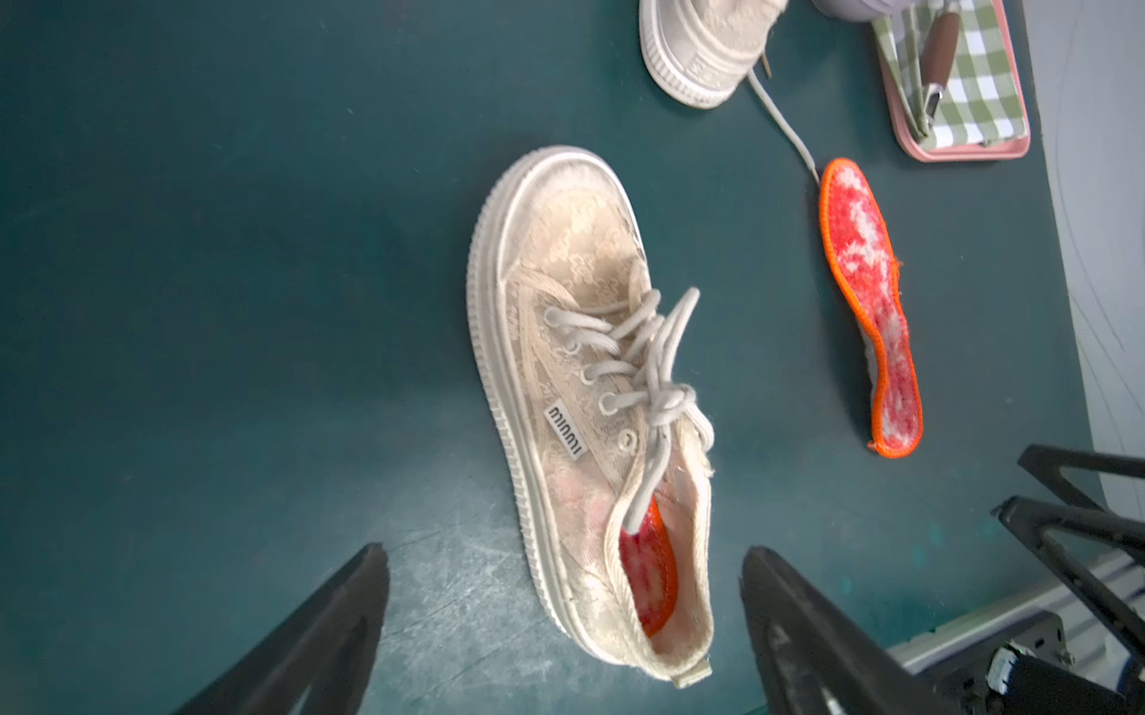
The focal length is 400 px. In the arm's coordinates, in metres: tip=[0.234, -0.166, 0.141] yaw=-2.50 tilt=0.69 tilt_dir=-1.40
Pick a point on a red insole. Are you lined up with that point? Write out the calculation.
Red insole: pixel (647, 578)
Where the gripper would land if lowered straight down: (484, 483)
Gap right in the image ≈ 0.069 m
Gap up in the image ≈ -0.036 m
Image right, in the arm's axes = (cos(yaw), sin(yaw)) = (cos(-2.50), sin(-2.50)) = (-0.801, -0.598)
Image up, in the arm's axes = (-sin(yaw), cos(yaw)) = (0.598, -0.801)
Move = gap right × image right + gap up × image up = 0.069 × (-0.801, -0.598) + (-0.036) × (0.598, -0.801) = (-0.077, -0.012) m
Goal = tip + move = (0.234, -0.166) + (-0.077, -0.012) = (0.157, -0.178) m
Length of the move = √((-0.077)² + (-0.012)²) = 0.078 m
Lined up (within 0.02 m)? 0.078 ≥ 0.02, so no
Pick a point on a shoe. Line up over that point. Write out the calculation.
Shoe: pixel (576, 385)
Where the gripper would land if lowered straight down: (484, 483)
Gap right in the image ≈ 0.028 m
Gap up in the image ≈ 0.046 m
Image right, in the arm's axes = (cos(yaw), sin(yaw)) = (cos(-2.50), sin(-2.50)) = (-0.801, -0.598)
Image up, in the arm's axes = (-sin(yaw), cos(yaw)) = (0.598, -0.801)
Move = gap right × image right + gap up × image up = 0.028 × (-0.801, -0.598) + 0.046 × (0.598, -0.801) = (0.005, -0.054) m
Goal = tip + move = (0.234, -0.166) + (0.005, -0.054) = (0.239, -0.220) m
Length of the move = √(0.005² + (-0.054)²) = 0.054 m
Already lined up (within 0.02 m)? 0.054 ≥ 0.02, so no
